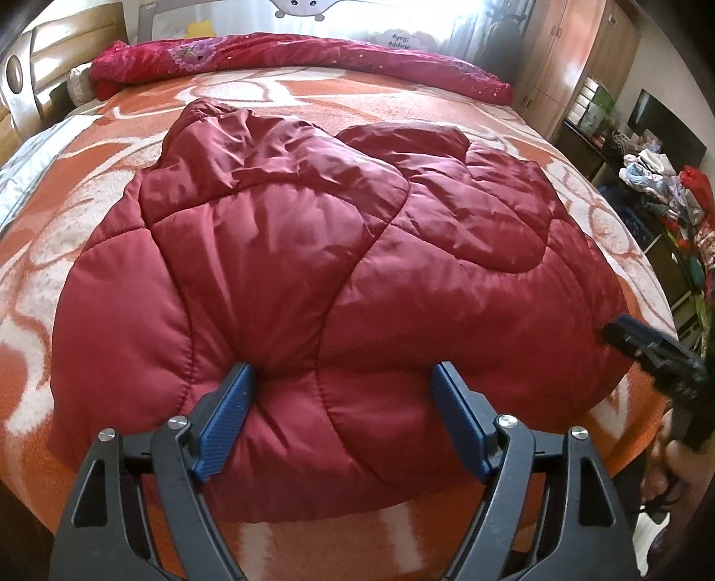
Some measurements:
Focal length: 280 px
Operator: How far away does the spot at <130, 347> sit from the point where this was shot? Use a full sentence.
Robot: Along the camera's viewing axis, the spot at <130, 347> is 3.5 in out.
Operator: Give me the range from the camera to the folded red quilted jacket at <330, 250>. Use a full sentence.
Robot: The distance between the camera and the folded red quilted jacket at <330, 250> comes out to 4.9 in.
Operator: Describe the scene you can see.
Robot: A puffy dark red quilted item lies on a bed covered with an orange and white patterned blanket, with black and blue gripper fingers in front of it. A pinkish-red roll of bedding lies along the far side of the bed. In the background are a wooden wardrobe, a dark screen and a pile of clothes, and part of another gripper held by a hand shows at the right.
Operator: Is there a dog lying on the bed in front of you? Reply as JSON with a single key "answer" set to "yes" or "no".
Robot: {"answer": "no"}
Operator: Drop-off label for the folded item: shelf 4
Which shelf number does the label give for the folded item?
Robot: The label gives shelf 4 for the folded item.
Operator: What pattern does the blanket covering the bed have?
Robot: Orange and white swirling shapes
Operator: Report the point-to-point distance between the folded red quilted jacket at <330, 250> and the bed at <447, 107>. Use a full sentence.
Robot: The folded red quilted jacket at <330, 250> and the bed at <447, 107> sit about 31.4 in from each other.
Operator: Could you figure out which of the spot at <333, 452> and the bed at <447, 107> is farther away? Use a full sentence.
Robot: Of the spot at <333, 452> and the bed at <447, 107>, the one farther from the camera is the bed at <447, 107>.
